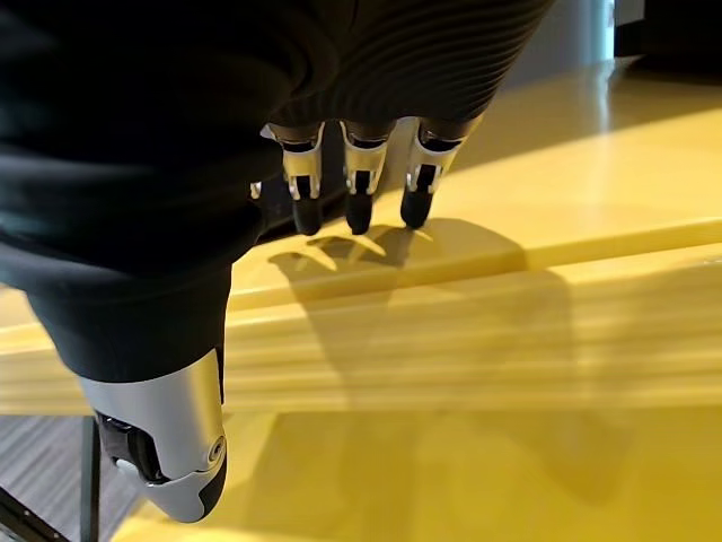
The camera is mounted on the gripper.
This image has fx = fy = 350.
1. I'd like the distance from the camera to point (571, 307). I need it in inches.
3.9 in
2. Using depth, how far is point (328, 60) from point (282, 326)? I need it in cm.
9.4 cm
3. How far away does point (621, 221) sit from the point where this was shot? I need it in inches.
4.2 in
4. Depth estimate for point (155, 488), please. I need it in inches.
3.5 in
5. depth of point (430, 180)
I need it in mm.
136 mm
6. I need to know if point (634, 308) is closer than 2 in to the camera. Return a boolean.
False
